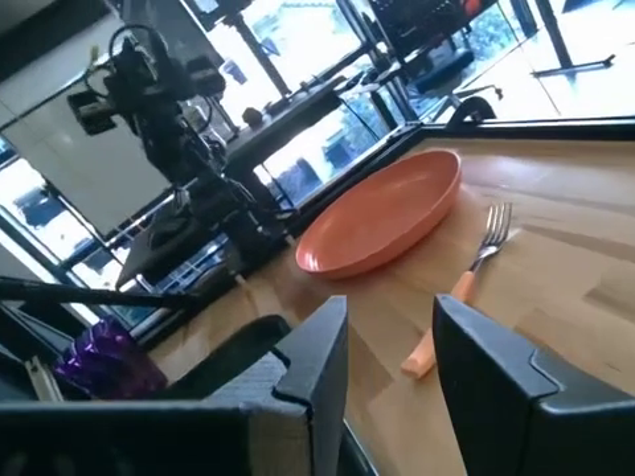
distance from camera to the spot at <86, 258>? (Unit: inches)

134.2 inches

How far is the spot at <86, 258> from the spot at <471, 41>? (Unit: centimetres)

343.1 centimetres

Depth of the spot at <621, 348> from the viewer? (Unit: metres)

0.236 metres

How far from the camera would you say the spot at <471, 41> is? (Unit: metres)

3.300 metres

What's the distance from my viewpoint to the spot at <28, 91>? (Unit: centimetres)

313.8 centimetres

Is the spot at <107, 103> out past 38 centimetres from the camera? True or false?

True

